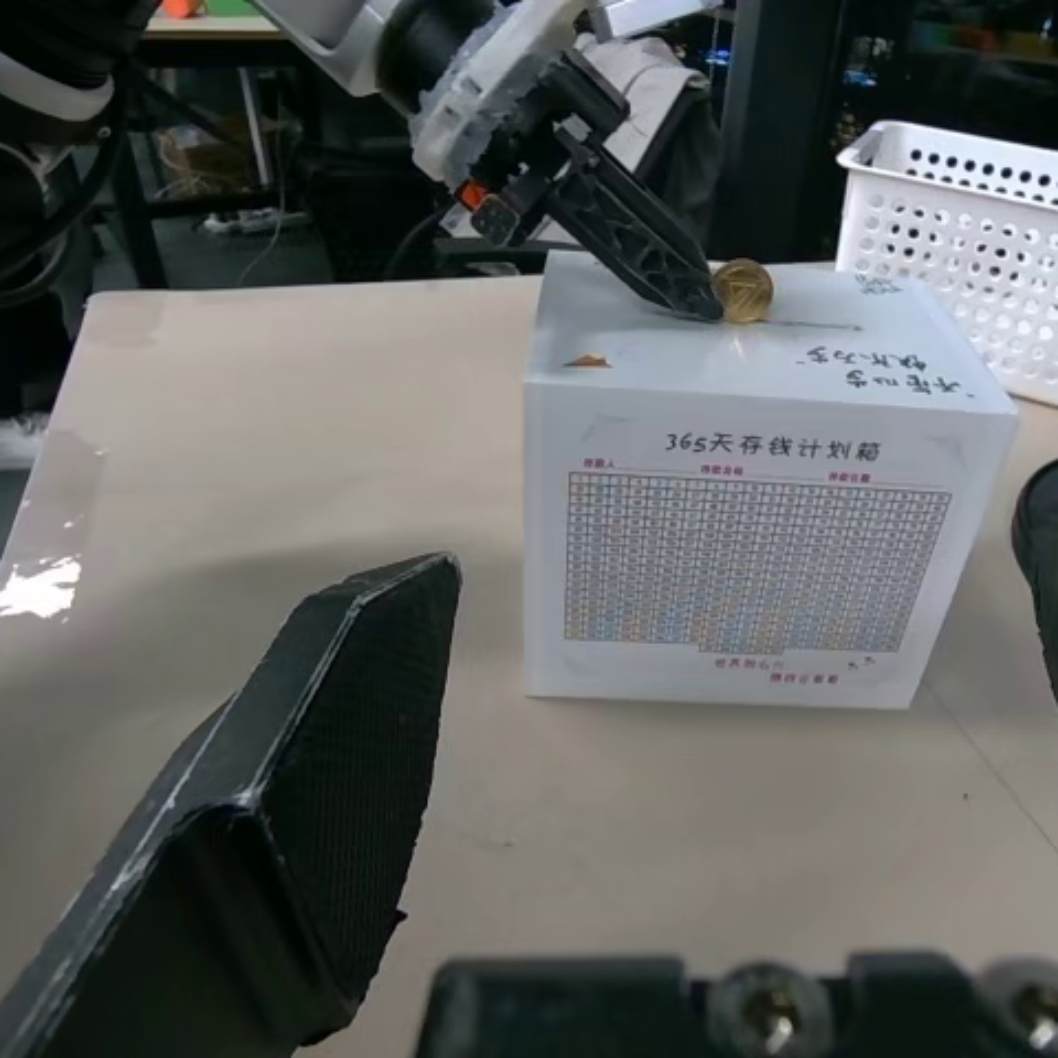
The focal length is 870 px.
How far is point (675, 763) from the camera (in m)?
0.332
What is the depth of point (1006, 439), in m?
0.284
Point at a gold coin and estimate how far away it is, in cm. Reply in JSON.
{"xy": [741, 281], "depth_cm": 31.8}
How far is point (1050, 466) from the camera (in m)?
0.486
